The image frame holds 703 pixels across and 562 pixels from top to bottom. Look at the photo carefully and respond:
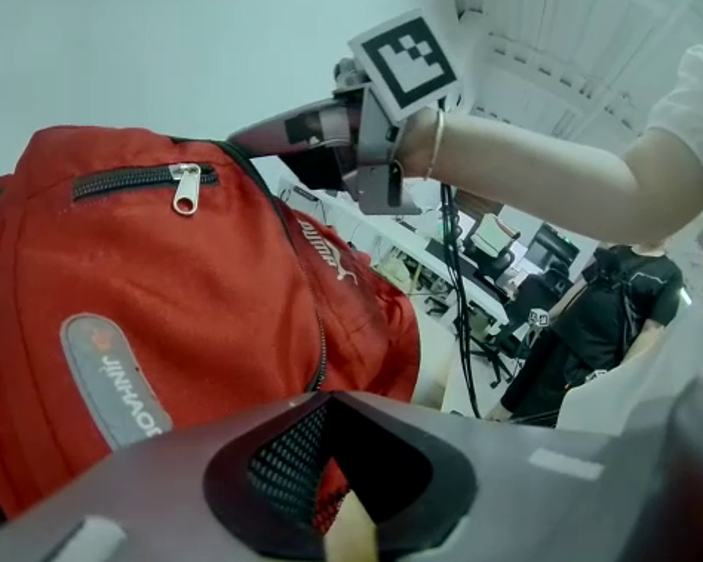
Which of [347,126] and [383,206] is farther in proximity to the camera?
[383,206]

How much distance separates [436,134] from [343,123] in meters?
0.077

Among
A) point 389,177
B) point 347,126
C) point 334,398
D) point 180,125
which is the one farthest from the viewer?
point 180,125

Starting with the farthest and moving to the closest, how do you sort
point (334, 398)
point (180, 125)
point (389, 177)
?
point (180, 125)
point (389, 177)
point (334, 398)

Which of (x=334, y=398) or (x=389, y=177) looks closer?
(x=334, y=398)

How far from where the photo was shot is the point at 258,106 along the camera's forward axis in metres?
0.708

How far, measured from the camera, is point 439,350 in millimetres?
437

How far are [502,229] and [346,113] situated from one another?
216.6 cm

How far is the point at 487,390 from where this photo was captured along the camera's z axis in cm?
182.3

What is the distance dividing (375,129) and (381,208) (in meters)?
0.072

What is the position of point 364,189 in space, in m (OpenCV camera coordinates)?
(0.012, -0.079, 0.187)

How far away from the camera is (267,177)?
97.2cm

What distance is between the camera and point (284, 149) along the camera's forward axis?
16.2 centimetres

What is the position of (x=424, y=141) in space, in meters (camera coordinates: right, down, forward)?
(0.063, -0.116, 0.169)

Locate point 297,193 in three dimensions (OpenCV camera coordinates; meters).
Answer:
(-0.266, -0.446, 1.067)

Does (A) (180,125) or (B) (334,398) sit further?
(A) (180,125)

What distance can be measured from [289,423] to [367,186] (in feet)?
0.585

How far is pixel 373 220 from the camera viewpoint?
979 millimetres

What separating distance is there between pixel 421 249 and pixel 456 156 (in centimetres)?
82.5

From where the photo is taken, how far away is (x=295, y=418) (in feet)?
0.252

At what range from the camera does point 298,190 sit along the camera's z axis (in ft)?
3.441

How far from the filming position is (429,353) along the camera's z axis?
0.410 meters

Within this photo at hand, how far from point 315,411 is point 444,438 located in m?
0.053
